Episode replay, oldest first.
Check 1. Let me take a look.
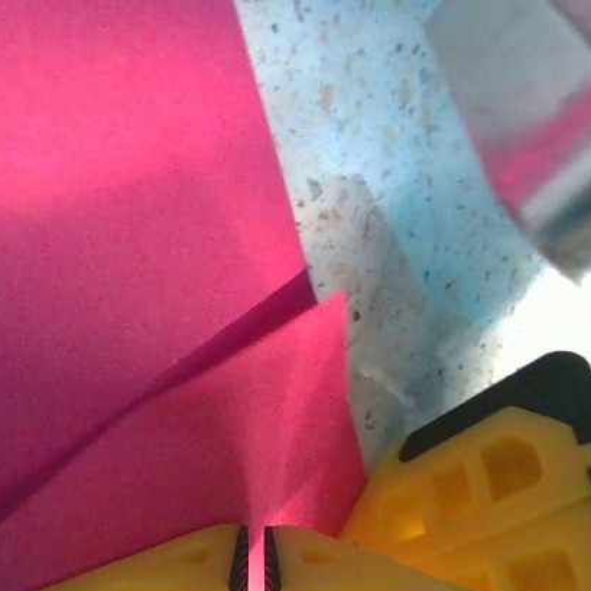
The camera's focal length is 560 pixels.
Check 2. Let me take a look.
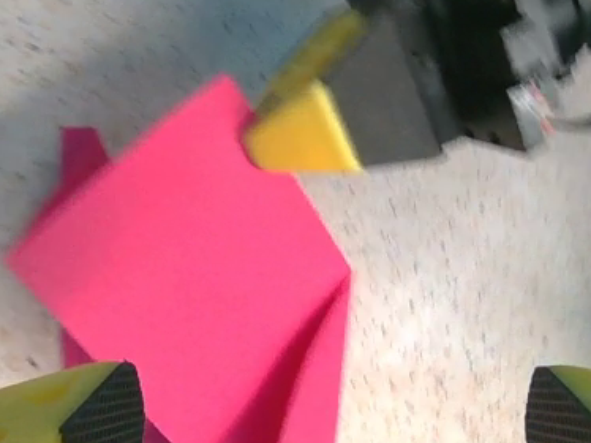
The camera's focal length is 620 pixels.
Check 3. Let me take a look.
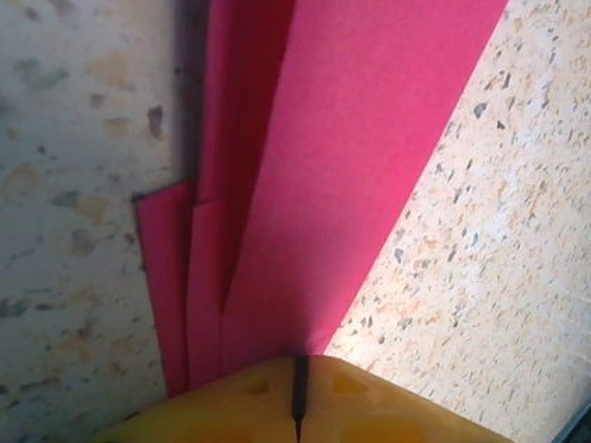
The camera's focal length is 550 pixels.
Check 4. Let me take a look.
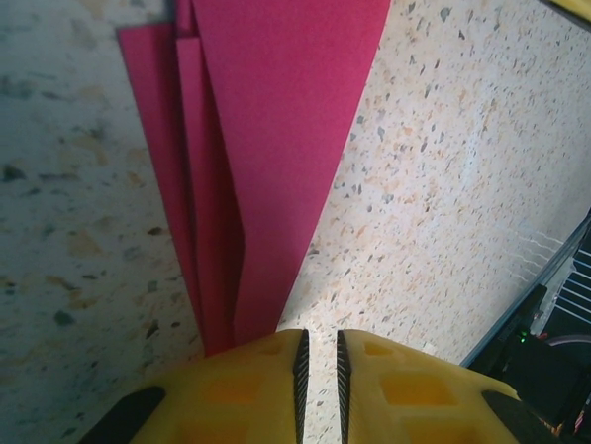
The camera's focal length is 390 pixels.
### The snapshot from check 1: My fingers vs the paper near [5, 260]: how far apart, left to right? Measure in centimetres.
left 2.8

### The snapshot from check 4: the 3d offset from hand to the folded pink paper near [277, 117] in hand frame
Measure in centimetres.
left 0.8 / up 5.6 / back 0.2

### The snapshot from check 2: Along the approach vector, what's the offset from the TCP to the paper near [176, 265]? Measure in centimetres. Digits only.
9.6

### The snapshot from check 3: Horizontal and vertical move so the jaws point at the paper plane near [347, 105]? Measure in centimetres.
right 0.6 / up 5.2

